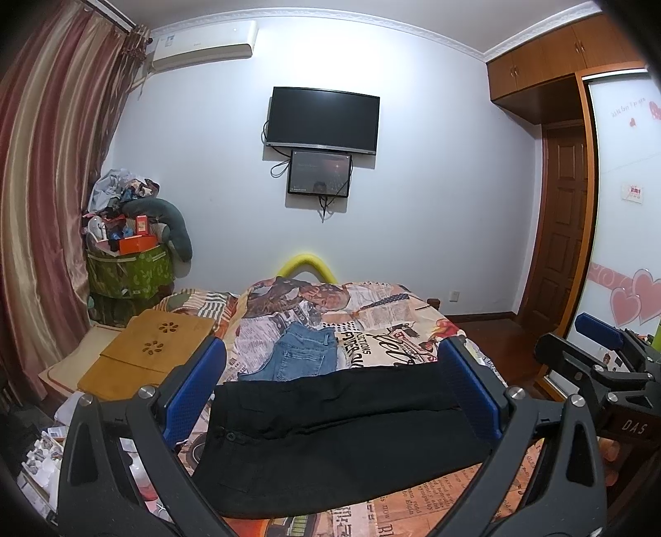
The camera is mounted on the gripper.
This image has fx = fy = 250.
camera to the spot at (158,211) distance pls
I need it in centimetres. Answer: 134.3 centimetres
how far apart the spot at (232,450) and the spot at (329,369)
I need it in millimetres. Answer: 348 millimetres
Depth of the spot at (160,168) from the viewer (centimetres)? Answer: 145.8 centimetres
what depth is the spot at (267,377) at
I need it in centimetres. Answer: 60.4 centimetres
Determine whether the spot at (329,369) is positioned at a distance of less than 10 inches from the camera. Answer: nope
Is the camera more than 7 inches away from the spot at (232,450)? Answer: yep
